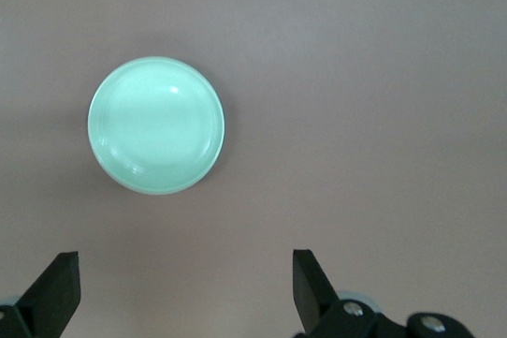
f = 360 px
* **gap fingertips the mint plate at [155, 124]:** 39.1 cm
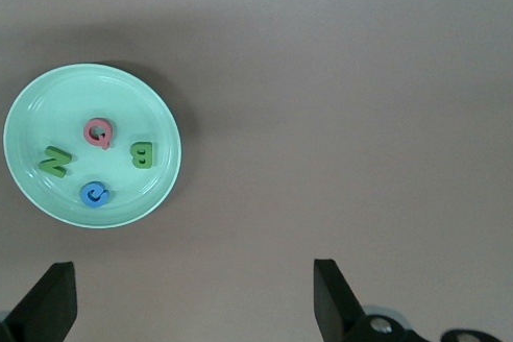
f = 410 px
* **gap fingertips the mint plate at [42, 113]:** 35.9 cm
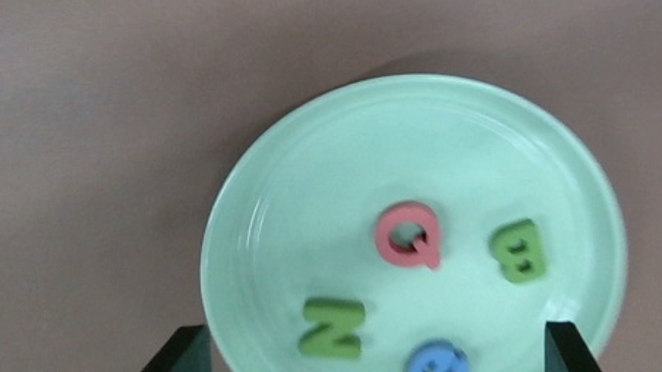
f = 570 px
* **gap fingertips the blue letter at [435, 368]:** 15.0 cm
